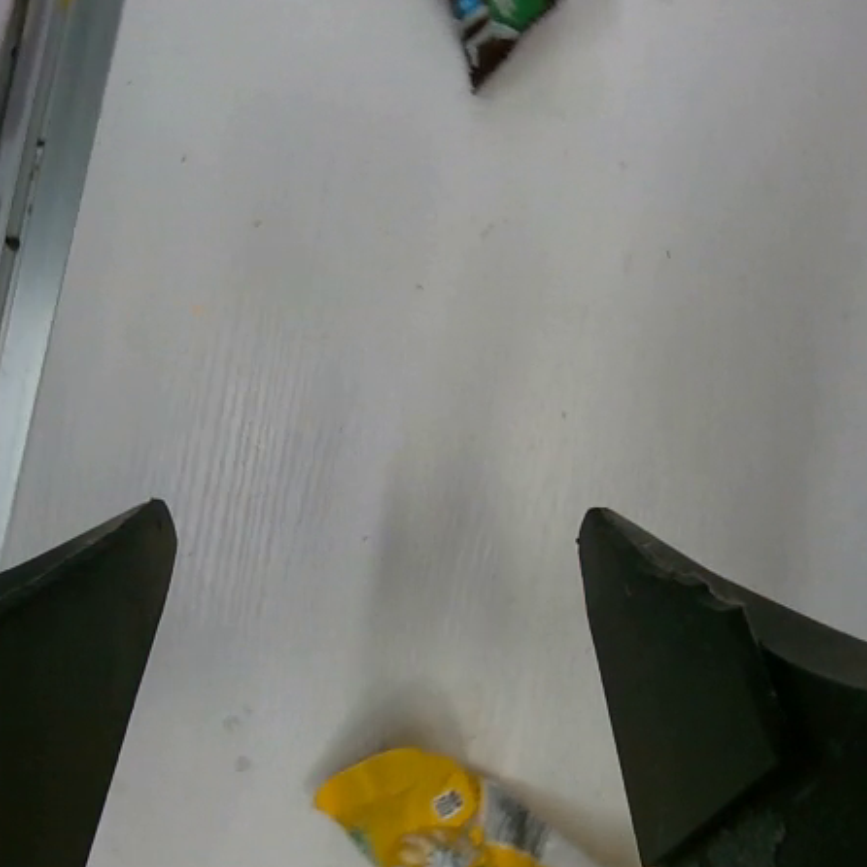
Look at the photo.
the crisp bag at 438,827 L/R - Right.
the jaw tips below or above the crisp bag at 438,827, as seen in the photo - Above.
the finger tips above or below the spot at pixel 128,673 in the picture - Above.
